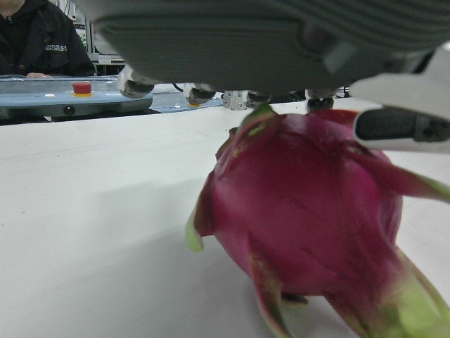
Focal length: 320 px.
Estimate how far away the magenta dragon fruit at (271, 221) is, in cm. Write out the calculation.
True span ~ 9.0 cm
Endpoints: (188, 221), (399, 221)
Apparent span = 399 - 188 = 211 px
Depth = focal length * true span / apparent span = 320 * 9.0 / 211 = 13.6 cm
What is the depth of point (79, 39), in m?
1.177
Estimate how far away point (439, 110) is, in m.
0.089
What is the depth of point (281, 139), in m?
0.139
